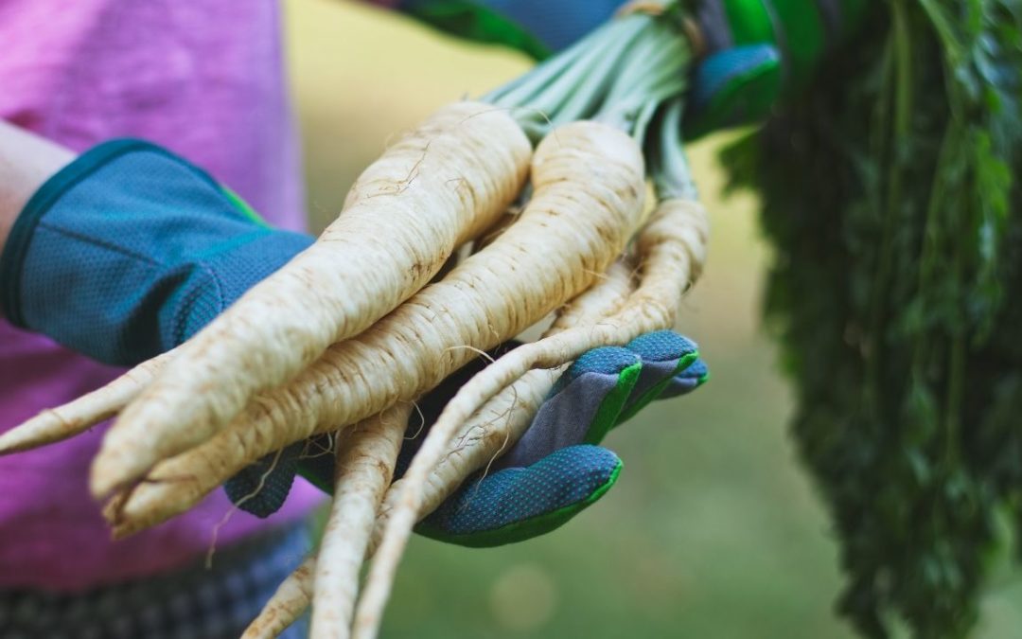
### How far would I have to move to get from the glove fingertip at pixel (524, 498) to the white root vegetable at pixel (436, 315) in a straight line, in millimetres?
73 millimetres

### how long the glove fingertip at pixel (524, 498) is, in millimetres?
64 millimetres

